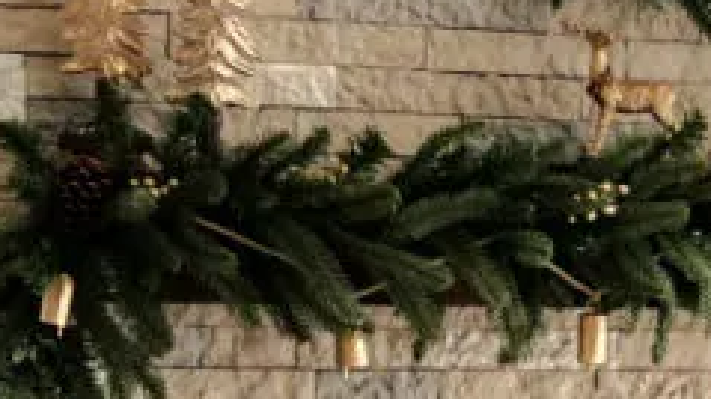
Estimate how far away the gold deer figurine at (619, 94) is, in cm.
276.0
